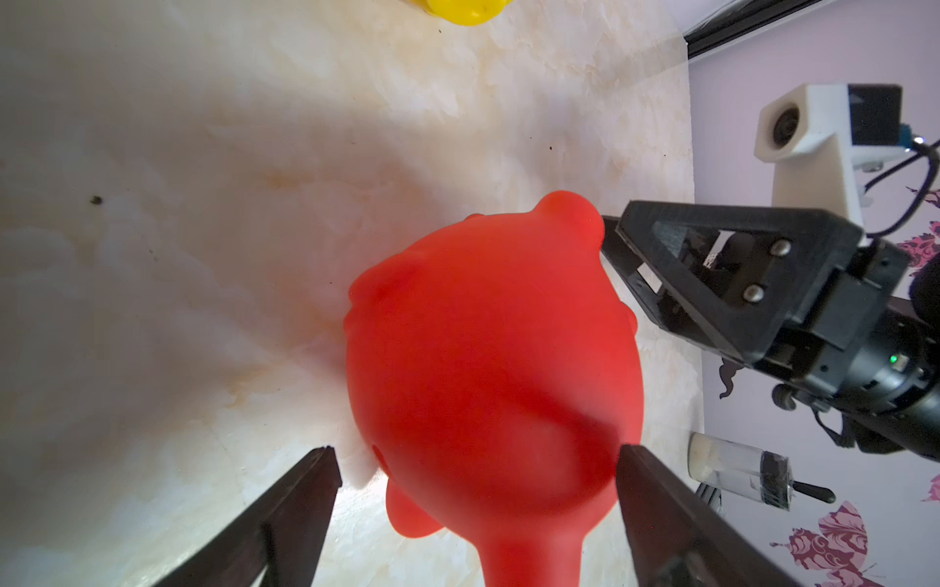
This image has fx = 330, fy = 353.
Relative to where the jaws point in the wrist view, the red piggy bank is 2.9 cm up.
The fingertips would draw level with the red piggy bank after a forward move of 0.9 cm.
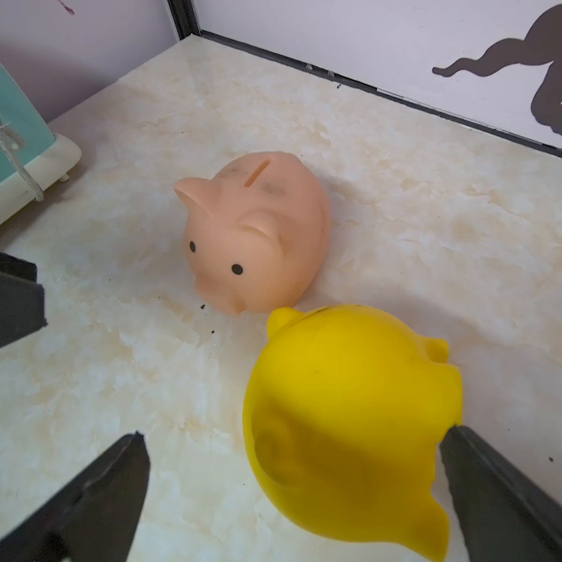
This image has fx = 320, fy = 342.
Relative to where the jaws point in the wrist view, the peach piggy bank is 1.7 cm up.
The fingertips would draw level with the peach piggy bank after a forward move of 11.7 cm.
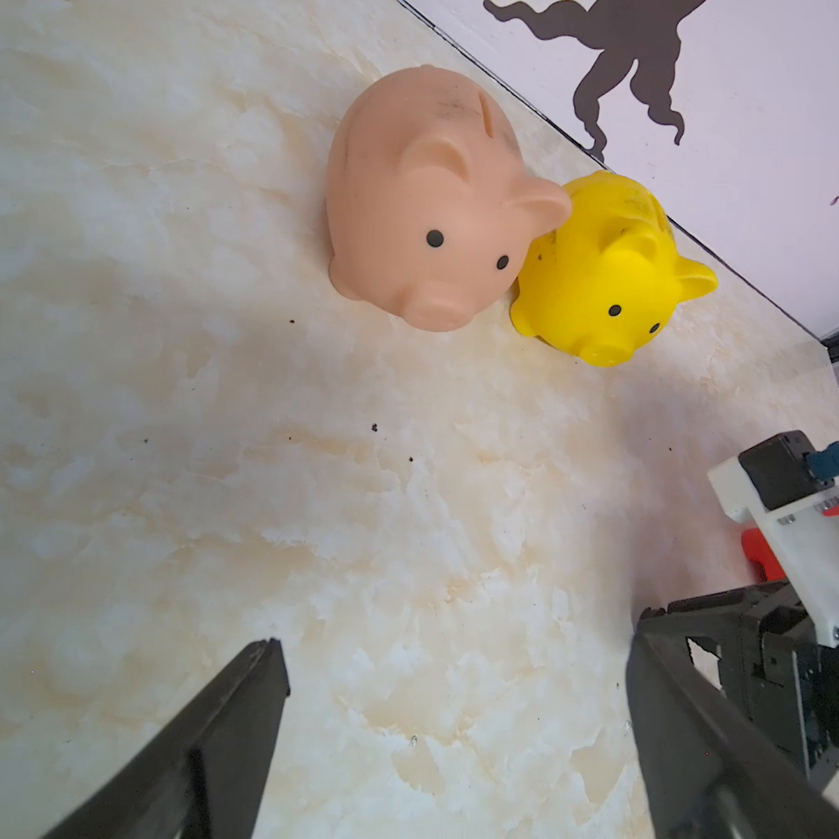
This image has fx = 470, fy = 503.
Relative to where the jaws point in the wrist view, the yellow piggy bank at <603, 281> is 2.4 cm up.
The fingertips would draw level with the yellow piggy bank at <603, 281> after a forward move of 20.9 cm.
